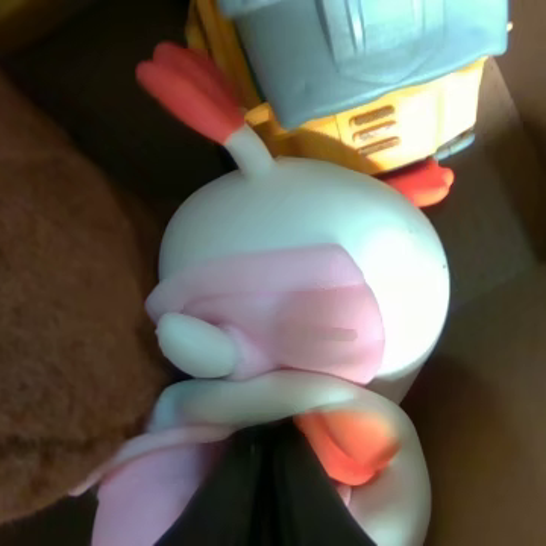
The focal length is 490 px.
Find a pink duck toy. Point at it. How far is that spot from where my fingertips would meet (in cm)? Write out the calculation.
Where the fingertips would meet: at (254, 448), depth ≈ 9.5 cm
Pink duck toy: at (298, 302), depth ≈ 8.4 cm
Ahead = object depth - fingertip depth = 8.4 - 9.5 = -1.1 cm
Right of the fingertips ≈ 0.7 cm
Down from the fingertips ≈ -2.9 cm
Straight-line distance = √(ahead² + right² + down²) = √((-1.1)² + 0.7² + (-2.9)²) = 3.2 cm
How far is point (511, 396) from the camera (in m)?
0.114
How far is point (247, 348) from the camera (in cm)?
8.5
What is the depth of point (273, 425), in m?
0.089
